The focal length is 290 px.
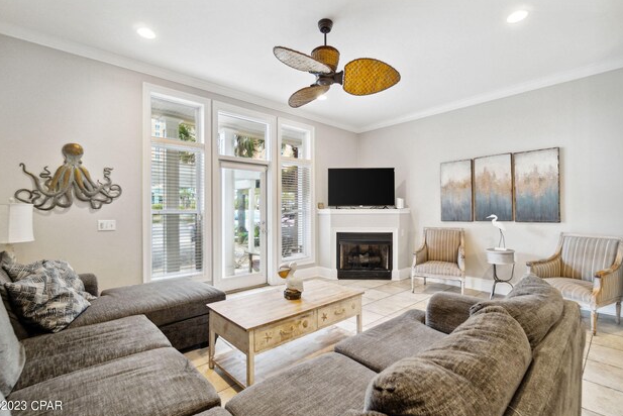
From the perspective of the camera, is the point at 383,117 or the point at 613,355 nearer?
the point at 613,355

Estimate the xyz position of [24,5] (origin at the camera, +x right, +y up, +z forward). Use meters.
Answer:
(-2.47, 1.75, 2.54)

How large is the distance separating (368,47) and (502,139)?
2.58 m

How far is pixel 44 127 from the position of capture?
9.74 feet

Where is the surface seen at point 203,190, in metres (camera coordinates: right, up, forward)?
(-1.49, 0.24, 4.04)

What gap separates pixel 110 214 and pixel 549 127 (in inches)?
221

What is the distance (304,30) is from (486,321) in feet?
9.58

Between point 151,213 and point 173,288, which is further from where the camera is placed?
point 151,213

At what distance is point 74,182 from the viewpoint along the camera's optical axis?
3.10 m

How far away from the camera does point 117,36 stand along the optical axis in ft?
9.78

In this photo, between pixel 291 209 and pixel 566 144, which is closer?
pixel 566 144

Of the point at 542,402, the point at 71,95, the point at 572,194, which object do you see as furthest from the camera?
the point at 572,194

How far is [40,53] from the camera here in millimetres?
2966

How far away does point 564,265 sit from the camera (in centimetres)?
355

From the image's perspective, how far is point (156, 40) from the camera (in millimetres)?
3047

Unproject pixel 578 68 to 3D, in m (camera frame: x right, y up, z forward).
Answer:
(3.29, 1.72, 3.59)

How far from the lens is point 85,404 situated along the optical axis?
1.21 m

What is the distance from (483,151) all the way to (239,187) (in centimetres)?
382

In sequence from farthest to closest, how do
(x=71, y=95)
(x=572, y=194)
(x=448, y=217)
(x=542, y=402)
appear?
(x=448, y=217)
(x=572, y=194)
(x=71, y=95)
(x=542, y=402)

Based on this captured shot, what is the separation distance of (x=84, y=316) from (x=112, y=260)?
139 centimetres

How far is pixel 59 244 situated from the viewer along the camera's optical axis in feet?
9.93

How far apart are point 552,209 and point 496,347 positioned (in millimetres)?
4001

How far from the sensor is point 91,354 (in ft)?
5.34
